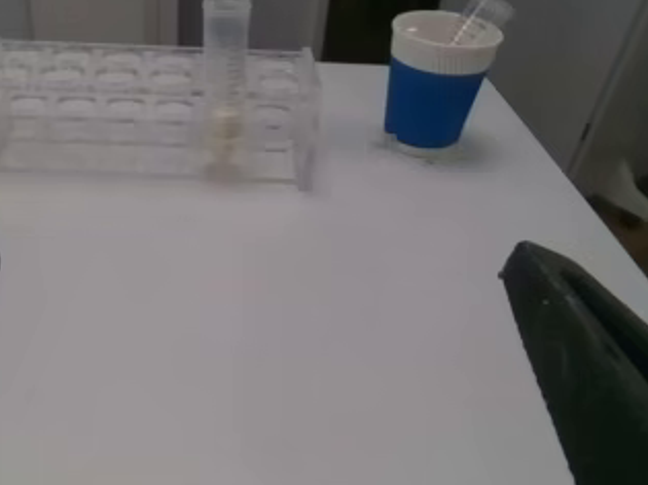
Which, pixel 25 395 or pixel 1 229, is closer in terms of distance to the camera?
pixel 25 395

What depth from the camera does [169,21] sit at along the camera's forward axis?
110.1cm

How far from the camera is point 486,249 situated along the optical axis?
0.451 meters

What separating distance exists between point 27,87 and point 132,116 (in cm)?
7.4

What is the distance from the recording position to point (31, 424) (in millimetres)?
285

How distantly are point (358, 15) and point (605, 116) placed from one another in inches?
56.86

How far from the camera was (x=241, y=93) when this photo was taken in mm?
466

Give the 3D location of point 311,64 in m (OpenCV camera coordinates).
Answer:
(-0.011, -0.127, 0.493)

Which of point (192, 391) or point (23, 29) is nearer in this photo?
point (192, 391)

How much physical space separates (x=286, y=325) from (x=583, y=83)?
58.11 inches

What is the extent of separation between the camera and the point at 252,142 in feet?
1.540

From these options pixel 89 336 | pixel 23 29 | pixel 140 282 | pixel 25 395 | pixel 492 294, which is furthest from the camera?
pixel 23 29

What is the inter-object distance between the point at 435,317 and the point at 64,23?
44.13 inches

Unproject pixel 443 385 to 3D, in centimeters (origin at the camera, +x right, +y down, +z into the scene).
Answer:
(5.8, 7.2, 34.8)

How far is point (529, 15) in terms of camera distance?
1588 millimetres

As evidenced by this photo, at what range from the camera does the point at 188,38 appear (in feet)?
4.069

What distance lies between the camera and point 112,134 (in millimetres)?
446

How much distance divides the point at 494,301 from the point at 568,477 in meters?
0.120

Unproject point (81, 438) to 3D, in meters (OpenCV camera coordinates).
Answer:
(-0.109, 0.089, 0.284)

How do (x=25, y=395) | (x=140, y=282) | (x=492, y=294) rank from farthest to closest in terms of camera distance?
(x=492, y=294) > (x=140, y=282) > (x=25, y=395)

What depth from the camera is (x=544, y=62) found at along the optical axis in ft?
5.393

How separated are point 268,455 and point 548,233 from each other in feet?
0.879

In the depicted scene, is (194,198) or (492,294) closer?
(492,294)
